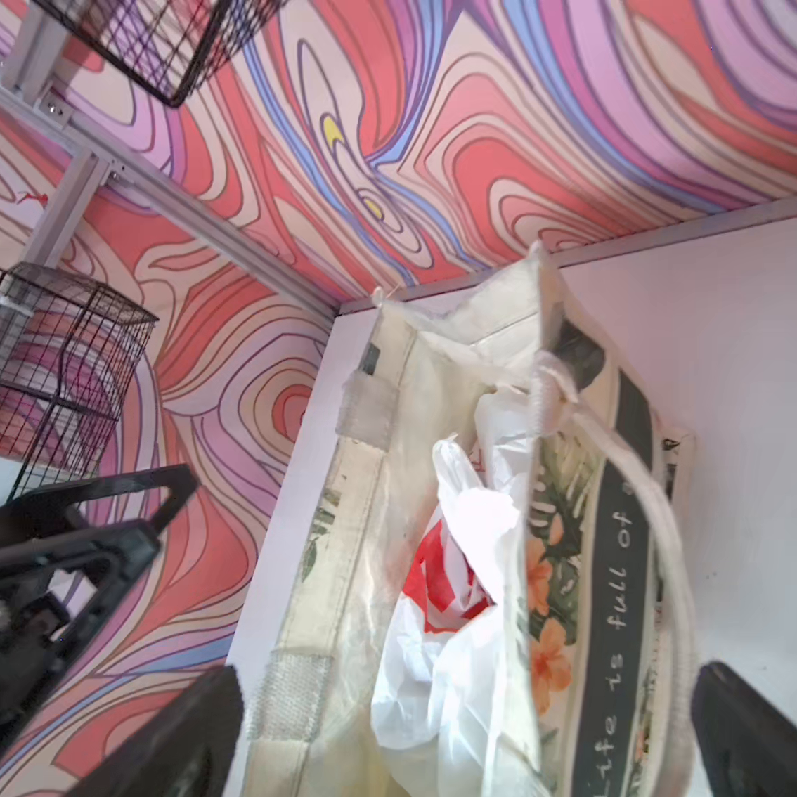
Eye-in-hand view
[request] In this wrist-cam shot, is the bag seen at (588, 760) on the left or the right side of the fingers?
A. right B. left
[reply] A. right
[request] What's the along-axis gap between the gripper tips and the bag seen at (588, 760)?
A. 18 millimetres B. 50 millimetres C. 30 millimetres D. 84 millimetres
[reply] D. 84 millimetres
